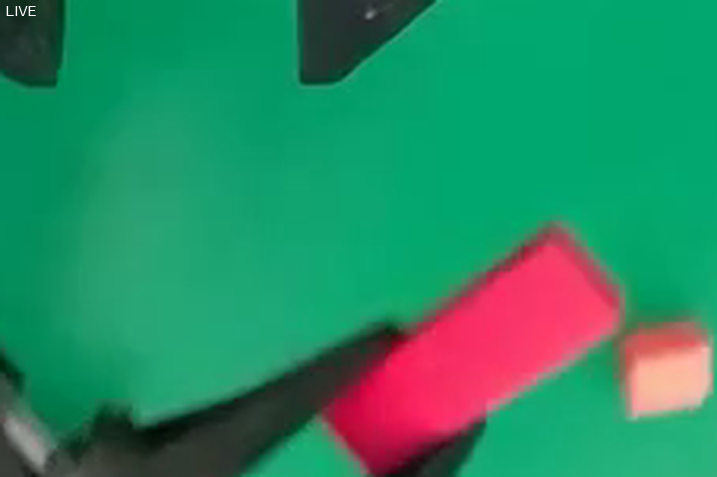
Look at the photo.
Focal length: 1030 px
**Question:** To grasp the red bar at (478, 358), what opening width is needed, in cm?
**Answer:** 2.5 cm

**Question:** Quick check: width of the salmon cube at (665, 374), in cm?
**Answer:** 3.6 cm

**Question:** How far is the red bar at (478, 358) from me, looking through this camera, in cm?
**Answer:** 23.0 cm

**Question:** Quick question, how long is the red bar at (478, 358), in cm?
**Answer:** 7.3 cm

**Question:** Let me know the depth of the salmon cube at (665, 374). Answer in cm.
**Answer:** 39.8 cm

